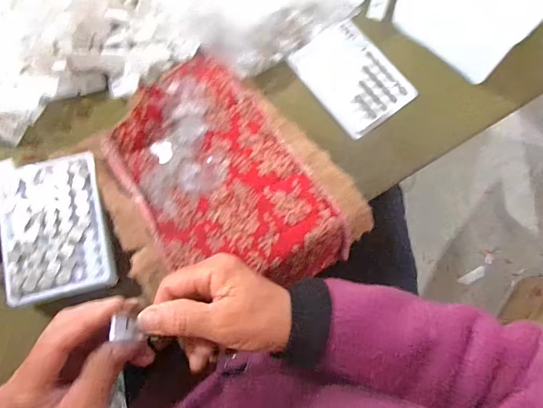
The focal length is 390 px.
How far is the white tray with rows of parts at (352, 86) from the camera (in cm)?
45.5
